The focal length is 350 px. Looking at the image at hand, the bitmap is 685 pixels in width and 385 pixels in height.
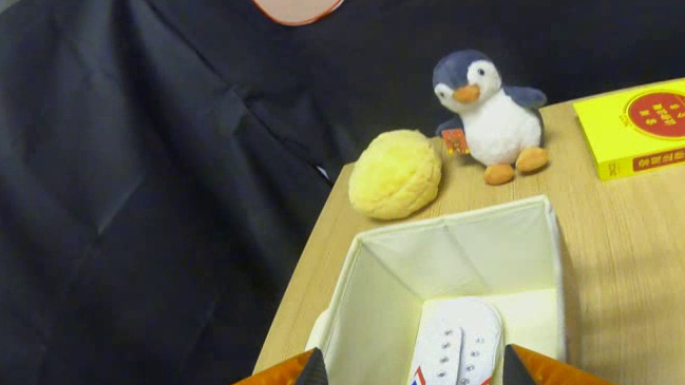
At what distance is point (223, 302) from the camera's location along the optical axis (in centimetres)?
89.2

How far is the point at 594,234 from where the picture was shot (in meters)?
0.325

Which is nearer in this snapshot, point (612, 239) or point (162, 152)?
point (612, 239)

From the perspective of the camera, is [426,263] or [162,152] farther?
[162,152]

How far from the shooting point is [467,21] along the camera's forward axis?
59.2cm

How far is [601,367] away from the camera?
0.694 ft

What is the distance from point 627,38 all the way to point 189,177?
110.9cm

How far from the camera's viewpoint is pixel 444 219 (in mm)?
272

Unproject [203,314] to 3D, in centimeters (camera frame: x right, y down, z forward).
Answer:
(-39.6, 36.6, 84.0)

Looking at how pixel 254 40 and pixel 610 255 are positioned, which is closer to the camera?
pixel 610 255

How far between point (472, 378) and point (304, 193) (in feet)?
2.794

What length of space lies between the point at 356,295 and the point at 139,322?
73.9cm

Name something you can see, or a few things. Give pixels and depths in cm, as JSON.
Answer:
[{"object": "cream fabric storage box", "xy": [462, 244], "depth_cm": 28.5}, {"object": "penguin toy", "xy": [489, 116], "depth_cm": 45.6}, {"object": "yellow round plush", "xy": [395, 175], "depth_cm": 51.5}, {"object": "yellow book", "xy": [664, 127], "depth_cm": 31.7}]

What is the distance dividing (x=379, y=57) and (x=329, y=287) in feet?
1.917

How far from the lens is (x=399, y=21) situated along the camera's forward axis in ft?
2.158

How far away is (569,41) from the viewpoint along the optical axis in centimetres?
51.5

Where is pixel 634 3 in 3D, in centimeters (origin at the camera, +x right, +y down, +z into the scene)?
(50.9, -43.5, 37.4)

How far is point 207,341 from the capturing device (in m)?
0.826
